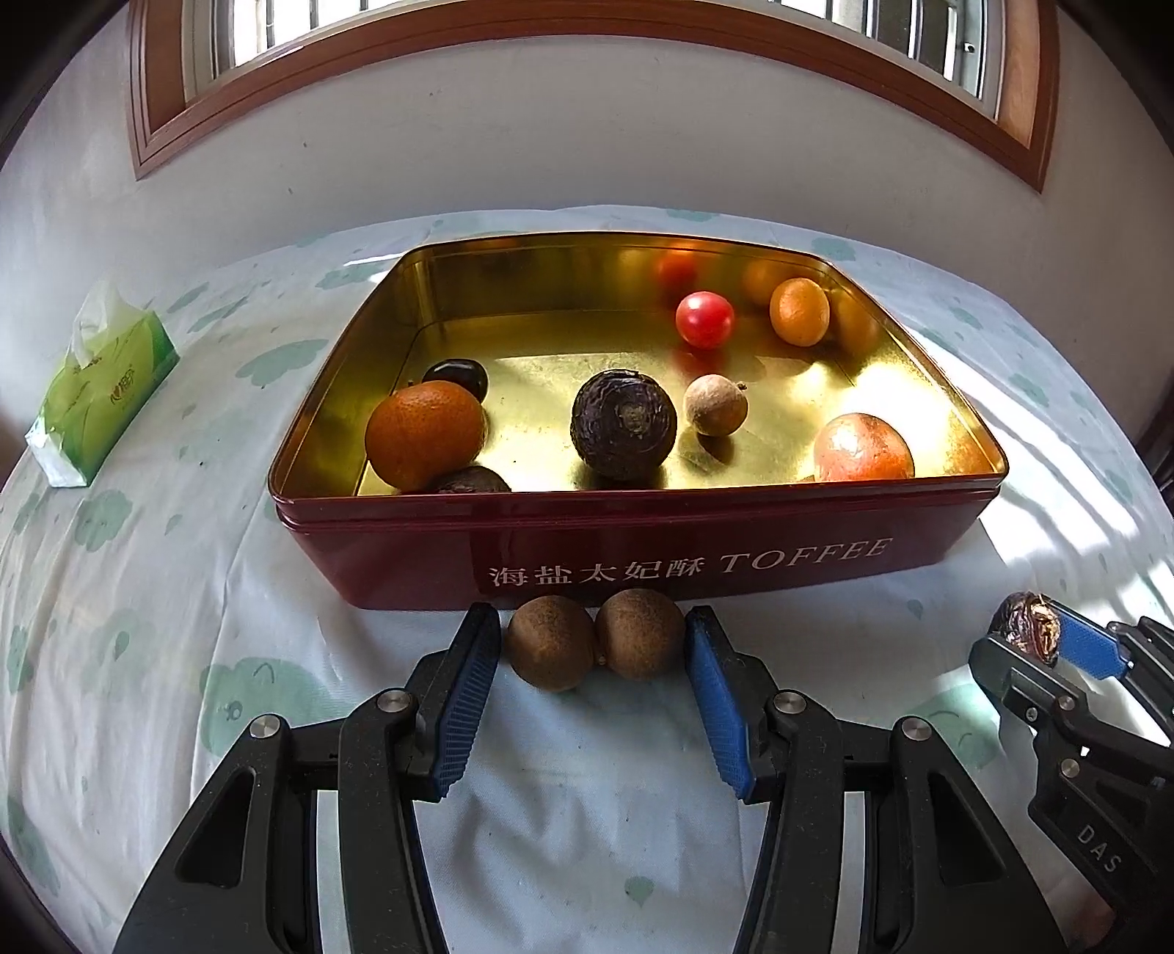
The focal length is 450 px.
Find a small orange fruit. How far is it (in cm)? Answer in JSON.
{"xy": [798, 310], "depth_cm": 21.2}
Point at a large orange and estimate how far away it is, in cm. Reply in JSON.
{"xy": [426, 434], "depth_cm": 13.3}
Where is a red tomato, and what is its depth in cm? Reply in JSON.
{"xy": [705, 320], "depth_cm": 20.4}
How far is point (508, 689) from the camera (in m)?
0.114
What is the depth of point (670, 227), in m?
0.361
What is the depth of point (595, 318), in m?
0.237
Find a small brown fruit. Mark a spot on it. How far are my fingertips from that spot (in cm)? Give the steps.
Where the fingertips would meet: pixel (588, 614), depth ≈ 13.1 cm
Small brown fruit: pixel (716, 406), depth ≈ 16.3 cm
Forward = object depth - fingertip depth = 16.3 - 13.1 = 3.2 cm
Right of the fingertips ≈ 4.8 cm
Down from the fingertips ≈ -6.9 cm
Distance = √(forward² + right² + down²) = √(3.2² + 4.8² + (-6.9)²) = 9.0 cm
